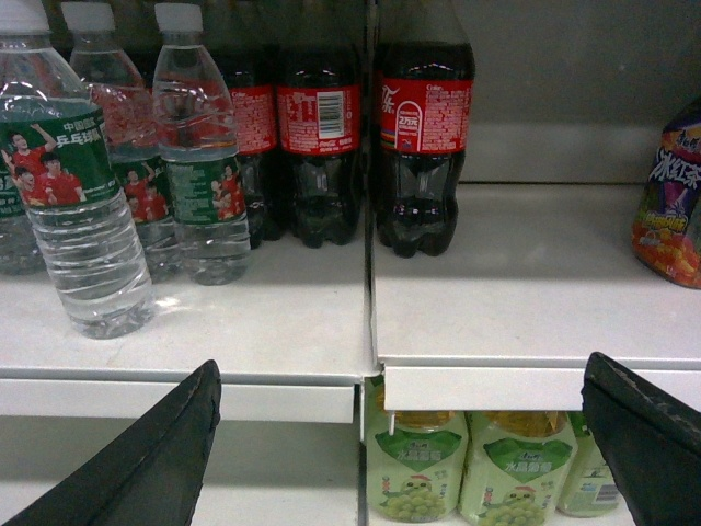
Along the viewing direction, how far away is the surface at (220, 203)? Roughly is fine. Looks like 14 in.
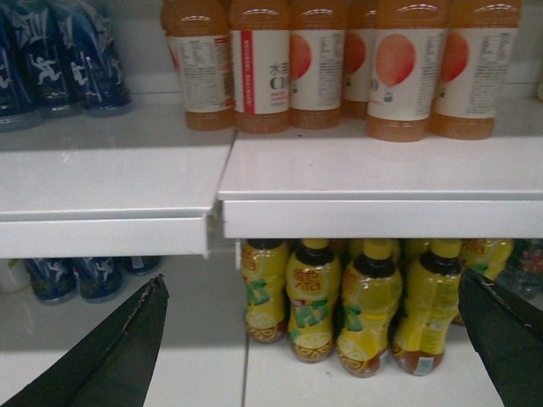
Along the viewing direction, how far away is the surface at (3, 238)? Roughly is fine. Looks like 11 in.
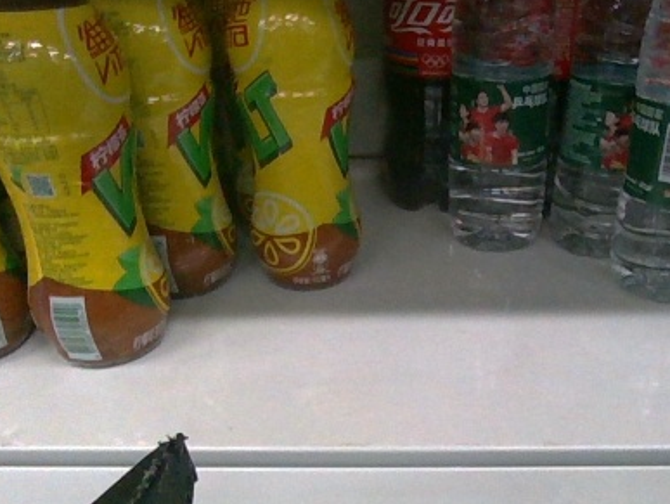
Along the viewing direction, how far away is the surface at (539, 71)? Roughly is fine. Looks like 16 in.
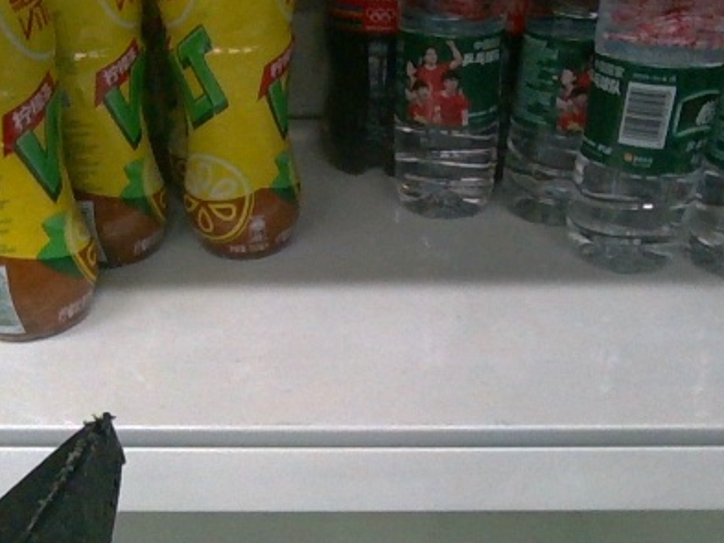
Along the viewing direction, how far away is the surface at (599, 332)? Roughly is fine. Looks like 15 in.
